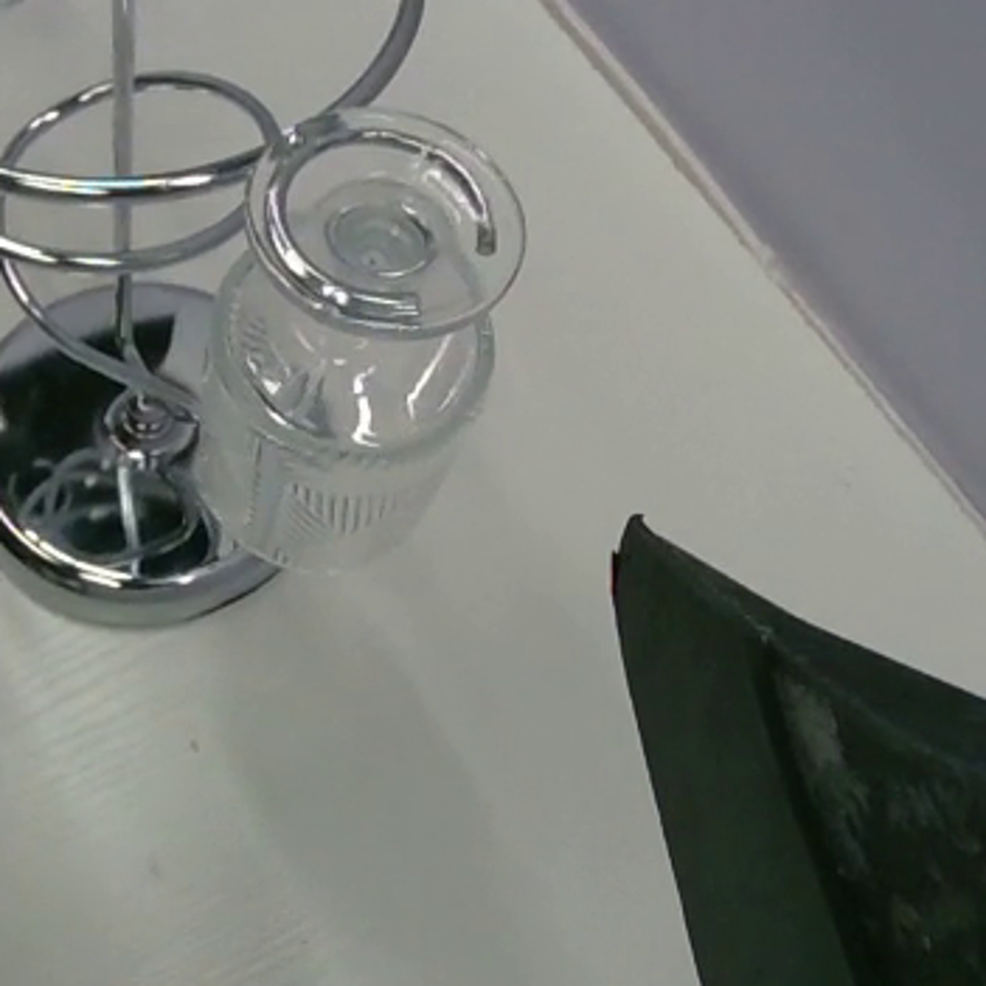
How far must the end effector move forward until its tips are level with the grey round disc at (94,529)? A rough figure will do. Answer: 0.15 meters.
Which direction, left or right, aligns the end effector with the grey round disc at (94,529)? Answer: Left.
